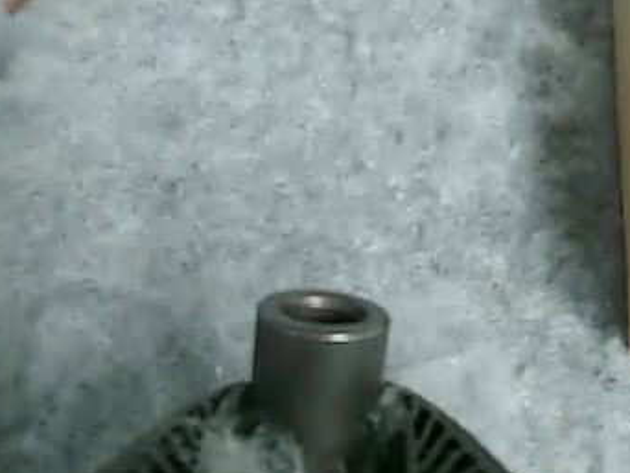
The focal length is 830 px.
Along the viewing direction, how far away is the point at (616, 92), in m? 0.214 m
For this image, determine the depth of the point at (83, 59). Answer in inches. 8.4 in
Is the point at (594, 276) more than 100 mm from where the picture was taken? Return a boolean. True
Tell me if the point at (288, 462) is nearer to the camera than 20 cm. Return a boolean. True
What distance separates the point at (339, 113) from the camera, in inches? 8.2 in
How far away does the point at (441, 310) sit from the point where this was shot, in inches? 7.2 in
